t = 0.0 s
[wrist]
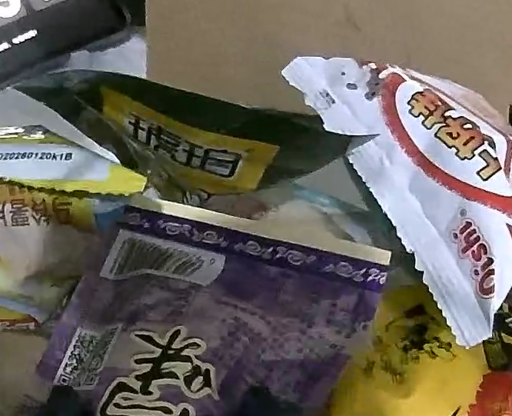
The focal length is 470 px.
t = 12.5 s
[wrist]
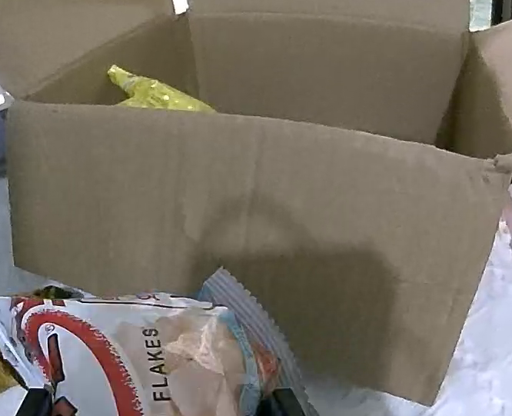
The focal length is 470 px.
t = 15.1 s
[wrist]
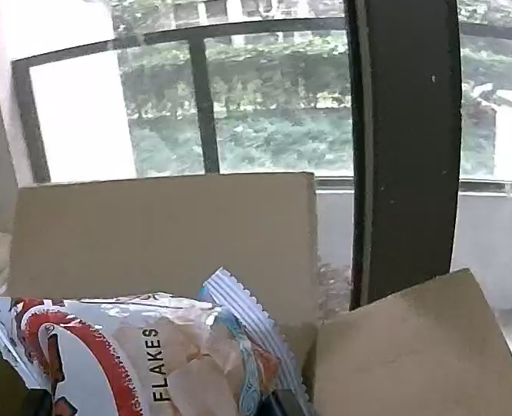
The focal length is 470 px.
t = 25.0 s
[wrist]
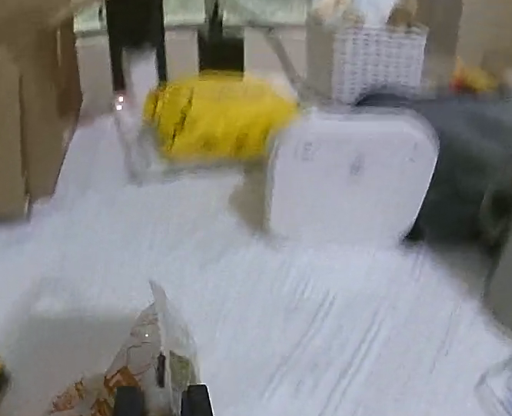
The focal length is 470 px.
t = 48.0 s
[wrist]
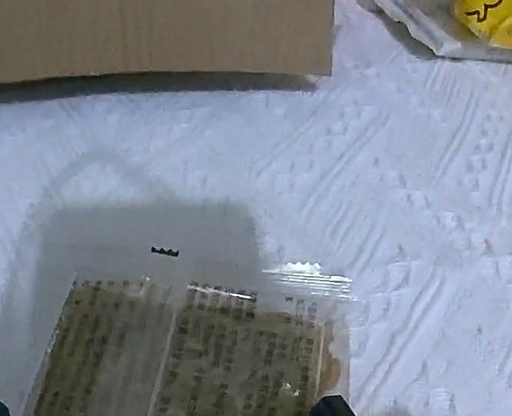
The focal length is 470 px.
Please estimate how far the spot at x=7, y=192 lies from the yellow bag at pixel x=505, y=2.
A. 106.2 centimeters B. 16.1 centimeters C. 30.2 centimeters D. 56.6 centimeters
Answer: C
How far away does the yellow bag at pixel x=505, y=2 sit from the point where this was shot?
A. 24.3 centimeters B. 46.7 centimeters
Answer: A
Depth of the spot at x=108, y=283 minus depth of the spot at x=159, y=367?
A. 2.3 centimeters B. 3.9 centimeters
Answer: A
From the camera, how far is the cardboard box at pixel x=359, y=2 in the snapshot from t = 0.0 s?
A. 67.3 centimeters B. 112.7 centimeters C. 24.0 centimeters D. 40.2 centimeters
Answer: C
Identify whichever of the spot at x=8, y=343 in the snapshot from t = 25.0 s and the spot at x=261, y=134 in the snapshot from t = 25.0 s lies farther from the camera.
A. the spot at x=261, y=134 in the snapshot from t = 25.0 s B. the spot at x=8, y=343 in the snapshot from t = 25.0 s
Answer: A
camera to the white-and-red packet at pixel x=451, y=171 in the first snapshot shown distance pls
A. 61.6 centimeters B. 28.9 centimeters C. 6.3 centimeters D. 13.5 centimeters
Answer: D
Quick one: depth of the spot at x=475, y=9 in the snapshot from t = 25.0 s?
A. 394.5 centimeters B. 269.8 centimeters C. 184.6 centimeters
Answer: C
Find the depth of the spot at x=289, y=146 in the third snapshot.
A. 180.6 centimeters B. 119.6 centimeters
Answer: A
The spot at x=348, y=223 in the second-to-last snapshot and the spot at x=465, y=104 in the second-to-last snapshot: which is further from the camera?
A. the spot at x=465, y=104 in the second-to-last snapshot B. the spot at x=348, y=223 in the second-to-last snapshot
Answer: A
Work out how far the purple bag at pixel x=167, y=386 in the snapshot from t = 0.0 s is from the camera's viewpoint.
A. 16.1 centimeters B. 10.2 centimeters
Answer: B
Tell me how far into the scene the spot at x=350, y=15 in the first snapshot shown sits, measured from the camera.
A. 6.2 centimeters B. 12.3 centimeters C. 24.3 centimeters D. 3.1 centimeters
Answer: C
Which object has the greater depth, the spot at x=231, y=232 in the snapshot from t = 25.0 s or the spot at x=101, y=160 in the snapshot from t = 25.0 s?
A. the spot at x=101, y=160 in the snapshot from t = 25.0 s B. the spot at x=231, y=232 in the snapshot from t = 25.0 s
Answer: A
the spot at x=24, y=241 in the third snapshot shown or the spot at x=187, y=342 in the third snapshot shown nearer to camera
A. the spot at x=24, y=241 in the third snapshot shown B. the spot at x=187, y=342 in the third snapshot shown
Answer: B
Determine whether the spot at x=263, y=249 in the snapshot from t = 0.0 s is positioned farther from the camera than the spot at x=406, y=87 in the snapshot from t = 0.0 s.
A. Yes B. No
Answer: B
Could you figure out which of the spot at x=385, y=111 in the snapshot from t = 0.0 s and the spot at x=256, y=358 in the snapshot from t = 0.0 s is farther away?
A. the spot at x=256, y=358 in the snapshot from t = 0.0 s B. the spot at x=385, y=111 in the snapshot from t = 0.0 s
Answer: B
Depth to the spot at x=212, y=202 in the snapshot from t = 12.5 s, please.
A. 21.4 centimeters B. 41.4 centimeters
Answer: A
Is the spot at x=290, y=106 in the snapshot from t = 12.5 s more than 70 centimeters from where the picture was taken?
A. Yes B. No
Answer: B
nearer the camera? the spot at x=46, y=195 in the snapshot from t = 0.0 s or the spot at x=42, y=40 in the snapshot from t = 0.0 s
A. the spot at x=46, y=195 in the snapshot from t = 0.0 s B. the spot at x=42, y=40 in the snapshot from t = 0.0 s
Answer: A
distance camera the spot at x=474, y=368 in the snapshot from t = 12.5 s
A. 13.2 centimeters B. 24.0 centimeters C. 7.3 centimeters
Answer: B
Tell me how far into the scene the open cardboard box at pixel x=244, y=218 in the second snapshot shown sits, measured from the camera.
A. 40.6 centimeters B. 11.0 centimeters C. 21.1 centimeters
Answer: C
